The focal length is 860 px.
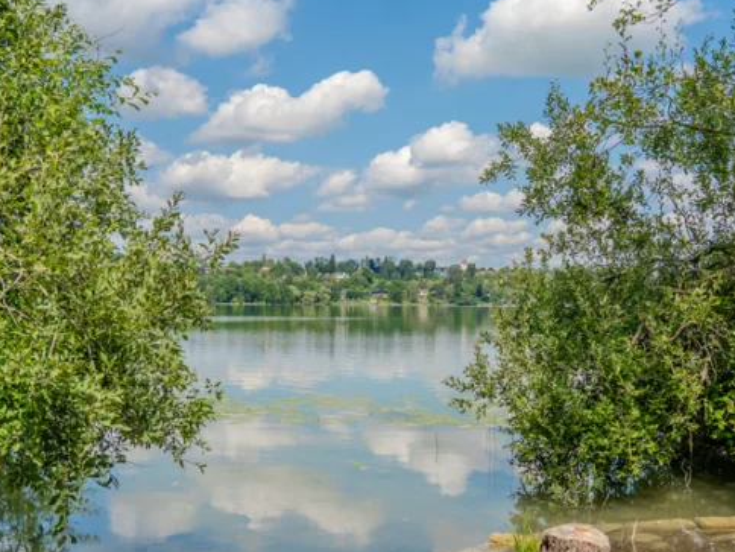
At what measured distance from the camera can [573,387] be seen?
1357cm

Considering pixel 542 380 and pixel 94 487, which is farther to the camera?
pixel 94 487

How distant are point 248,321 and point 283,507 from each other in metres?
55.9

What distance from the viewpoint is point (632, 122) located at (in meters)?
12.4

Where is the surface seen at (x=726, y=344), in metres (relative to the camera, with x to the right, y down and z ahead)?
(5.68, 1.09, 13.09)

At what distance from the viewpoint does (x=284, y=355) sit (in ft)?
129

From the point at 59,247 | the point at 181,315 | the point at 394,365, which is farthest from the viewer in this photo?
the point at 394,365

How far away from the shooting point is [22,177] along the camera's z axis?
373 inches

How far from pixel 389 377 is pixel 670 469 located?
1648 cm

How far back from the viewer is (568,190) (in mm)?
14841

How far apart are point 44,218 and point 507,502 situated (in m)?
9.35

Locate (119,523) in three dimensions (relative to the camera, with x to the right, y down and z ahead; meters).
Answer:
(-3.82, 3.85, 14.27)

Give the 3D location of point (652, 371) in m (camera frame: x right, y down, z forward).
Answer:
(4.50, 1.52, 13.22)

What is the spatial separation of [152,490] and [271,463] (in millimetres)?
2608

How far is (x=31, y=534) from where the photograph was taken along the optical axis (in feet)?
44.4

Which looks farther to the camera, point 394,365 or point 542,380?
point 394,365

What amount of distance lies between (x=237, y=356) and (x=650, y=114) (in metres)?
28.2

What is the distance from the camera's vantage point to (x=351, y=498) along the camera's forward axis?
1537cm

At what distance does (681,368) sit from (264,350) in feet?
99.1

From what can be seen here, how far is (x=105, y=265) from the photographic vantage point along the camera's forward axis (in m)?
9.18

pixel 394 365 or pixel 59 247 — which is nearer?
pixel 59 247

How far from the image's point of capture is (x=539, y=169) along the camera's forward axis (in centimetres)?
1488

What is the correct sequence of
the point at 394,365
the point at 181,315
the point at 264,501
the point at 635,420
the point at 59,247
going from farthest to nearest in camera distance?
the point at 394,365, the point at 264,501, the point at 635,420, the point at 181,315, the point at 59,247
